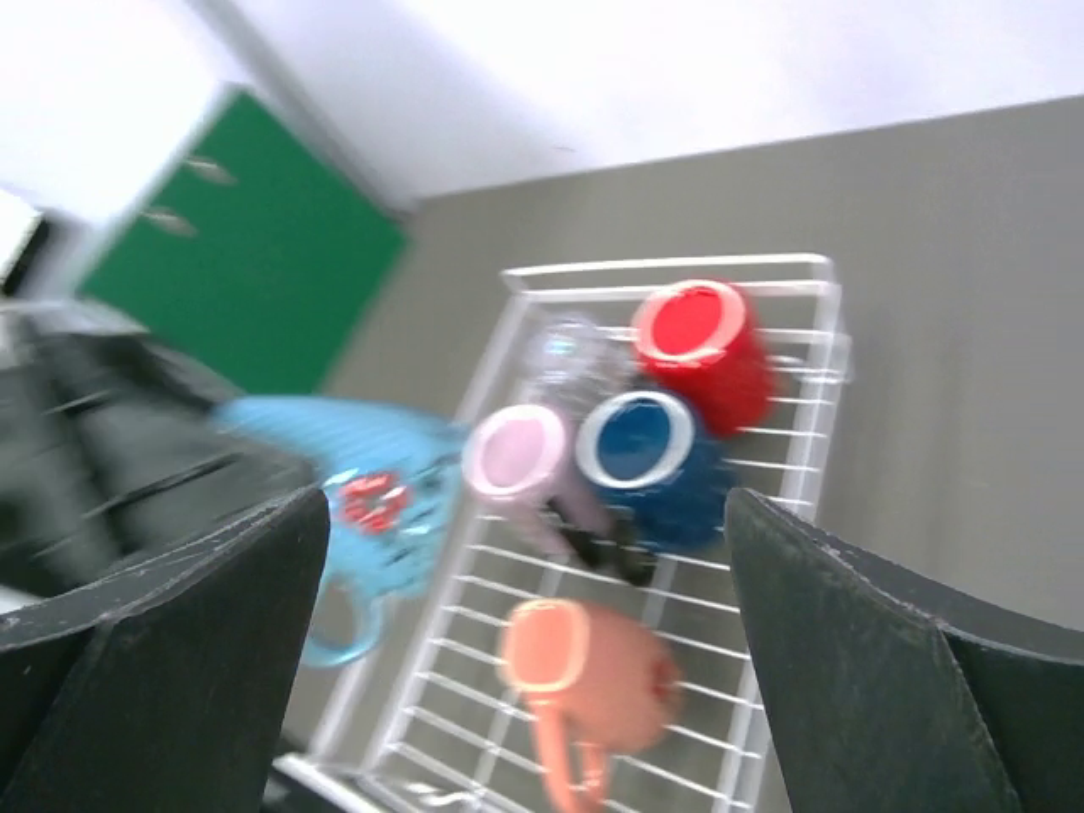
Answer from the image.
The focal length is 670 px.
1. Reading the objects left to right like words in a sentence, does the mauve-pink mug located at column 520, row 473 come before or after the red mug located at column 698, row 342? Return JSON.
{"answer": "before"}
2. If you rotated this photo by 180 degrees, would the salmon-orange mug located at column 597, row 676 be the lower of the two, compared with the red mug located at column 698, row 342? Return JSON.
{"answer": "no"}
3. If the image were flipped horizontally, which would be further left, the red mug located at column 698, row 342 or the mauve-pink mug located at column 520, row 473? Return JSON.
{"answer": "the red mug"}
